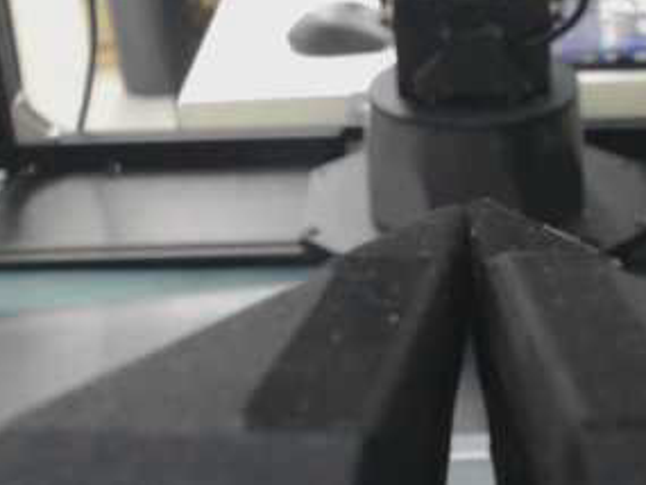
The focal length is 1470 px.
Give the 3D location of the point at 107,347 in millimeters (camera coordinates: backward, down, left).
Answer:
(-726, 51, 104)

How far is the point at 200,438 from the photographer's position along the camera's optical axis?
0.287ft

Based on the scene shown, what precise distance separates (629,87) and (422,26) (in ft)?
1.565

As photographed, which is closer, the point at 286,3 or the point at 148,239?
the point at 148,239

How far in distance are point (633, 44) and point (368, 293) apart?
107.2cm

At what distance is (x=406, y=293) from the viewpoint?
0.120 metres

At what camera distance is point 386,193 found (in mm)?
733

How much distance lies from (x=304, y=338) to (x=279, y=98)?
1.008 metres

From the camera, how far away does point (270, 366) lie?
10.1 cm

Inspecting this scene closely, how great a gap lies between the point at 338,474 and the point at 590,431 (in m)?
0.015

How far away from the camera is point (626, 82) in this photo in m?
1.088

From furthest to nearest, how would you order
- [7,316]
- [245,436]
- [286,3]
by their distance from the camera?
[286,3] → [7,316] → [245,436]

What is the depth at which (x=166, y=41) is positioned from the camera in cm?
254.8

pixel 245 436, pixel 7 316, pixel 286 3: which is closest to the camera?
pixel 245 436

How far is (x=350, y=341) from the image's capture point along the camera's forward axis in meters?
0.107

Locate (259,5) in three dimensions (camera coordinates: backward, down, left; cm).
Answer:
(-126.8, -20.4, 5.4)

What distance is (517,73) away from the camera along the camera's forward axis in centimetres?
65.6

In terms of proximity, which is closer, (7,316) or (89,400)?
(89,400)

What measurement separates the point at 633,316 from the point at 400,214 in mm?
616

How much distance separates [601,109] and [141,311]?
481 millimetres

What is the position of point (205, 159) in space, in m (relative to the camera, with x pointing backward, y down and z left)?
(-0.888, -0.050, 0.070)

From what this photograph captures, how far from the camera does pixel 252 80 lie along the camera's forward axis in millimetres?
1133

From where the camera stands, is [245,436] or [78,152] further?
[78,152]
